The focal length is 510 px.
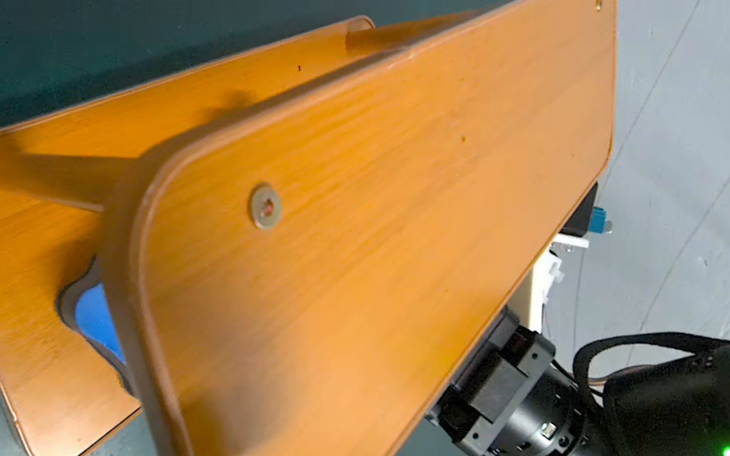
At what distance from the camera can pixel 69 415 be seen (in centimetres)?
19.7

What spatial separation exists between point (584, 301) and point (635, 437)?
44.5 centimetres

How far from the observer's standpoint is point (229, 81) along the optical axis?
0.843 ft

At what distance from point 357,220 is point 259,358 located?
0.038 metres

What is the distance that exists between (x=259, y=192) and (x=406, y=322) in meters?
0.066

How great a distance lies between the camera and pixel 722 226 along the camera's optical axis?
2.100ft

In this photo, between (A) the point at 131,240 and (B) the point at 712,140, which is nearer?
(A) the point at 131,240

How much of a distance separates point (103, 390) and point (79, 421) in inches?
0.60

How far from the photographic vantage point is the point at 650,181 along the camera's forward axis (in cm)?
66.6

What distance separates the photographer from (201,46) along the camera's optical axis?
0.798 ft

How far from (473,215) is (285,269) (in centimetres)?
8.8

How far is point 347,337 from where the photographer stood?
11.8 cm

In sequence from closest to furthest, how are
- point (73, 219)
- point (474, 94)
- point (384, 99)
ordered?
point (384, 99)
point (474, 94)
point (73, 219)

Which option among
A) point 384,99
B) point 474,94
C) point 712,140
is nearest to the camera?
point 384,99

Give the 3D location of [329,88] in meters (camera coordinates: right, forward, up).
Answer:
(-0.008, 0.107, 0.027)

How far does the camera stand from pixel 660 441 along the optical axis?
0.277 m

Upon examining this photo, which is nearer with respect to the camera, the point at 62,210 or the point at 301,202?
the point at 301,202

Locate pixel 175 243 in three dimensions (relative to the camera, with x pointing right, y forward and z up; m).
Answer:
(-0.030, 0.076, -0.002)

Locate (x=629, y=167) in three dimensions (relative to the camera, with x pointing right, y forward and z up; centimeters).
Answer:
(28.0, 67.3, 6.5)

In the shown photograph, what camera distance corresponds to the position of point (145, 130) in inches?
8.47

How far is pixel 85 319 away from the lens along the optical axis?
180 millimetres

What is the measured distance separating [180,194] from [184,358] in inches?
1.00

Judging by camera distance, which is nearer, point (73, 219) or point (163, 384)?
point (163, 384)
